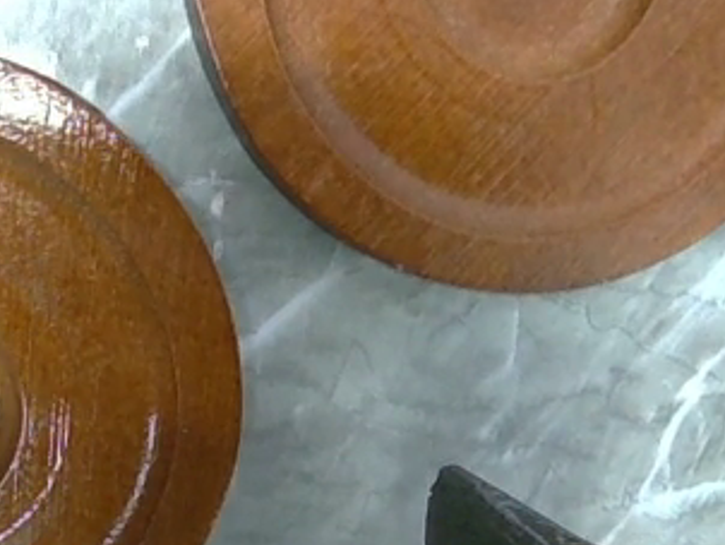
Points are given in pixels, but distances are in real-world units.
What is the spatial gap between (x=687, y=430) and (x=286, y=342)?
0.251 ft

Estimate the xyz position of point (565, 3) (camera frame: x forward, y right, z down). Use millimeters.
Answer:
(160, 31, -42)

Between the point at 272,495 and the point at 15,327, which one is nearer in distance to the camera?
the point at 15,327

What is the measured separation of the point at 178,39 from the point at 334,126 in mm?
28

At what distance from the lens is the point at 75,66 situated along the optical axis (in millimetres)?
145

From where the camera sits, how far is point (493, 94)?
15.5 cm

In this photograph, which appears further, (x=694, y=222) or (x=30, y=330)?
(x=694, y=222)

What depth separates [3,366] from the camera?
0.141 meters

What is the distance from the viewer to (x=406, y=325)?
16.5 centimetres

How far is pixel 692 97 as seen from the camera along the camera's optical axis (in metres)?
0.163

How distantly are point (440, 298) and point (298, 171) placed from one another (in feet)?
0.121

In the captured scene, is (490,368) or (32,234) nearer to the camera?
(32,234)

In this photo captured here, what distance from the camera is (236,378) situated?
0.151 meters

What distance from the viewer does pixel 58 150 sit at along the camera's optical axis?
0.453 feet

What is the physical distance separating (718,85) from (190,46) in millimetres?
84

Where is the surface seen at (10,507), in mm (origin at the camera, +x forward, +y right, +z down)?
(143, -57, 38)

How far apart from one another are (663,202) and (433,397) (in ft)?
0.159

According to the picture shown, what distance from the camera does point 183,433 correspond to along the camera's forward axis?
14.9cm

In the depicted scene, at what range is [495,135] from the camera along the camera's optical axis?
0.510 ft

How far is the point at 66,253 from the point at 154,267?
0.014 m

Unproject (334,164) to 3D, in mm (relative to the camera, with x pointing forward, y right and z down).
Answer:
(147, -5, -16)
